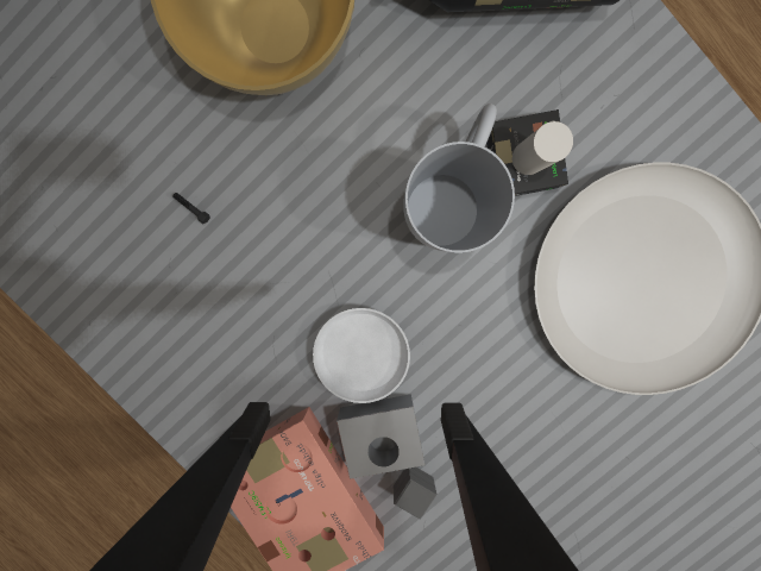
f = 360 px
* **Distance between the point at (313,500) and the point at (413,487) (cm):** 9
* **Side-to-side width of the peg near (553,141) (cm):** 3
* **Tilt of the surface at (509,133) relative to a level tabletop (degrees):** 0
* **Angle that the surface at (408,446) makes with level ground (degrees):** 0
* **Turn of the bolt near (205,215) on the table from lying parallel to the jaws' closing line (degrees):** 39
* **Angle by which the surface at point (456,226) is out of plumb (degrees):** 90
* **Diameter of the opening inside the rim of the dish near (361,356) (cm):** 9
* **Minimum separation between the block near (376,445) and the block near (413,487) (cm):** 1
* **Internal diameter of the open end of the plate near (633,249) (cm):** 20
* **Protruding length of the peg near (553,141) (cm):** 5
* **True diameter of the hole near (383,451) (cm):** 3
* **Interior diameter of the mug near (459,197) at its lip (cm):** 7
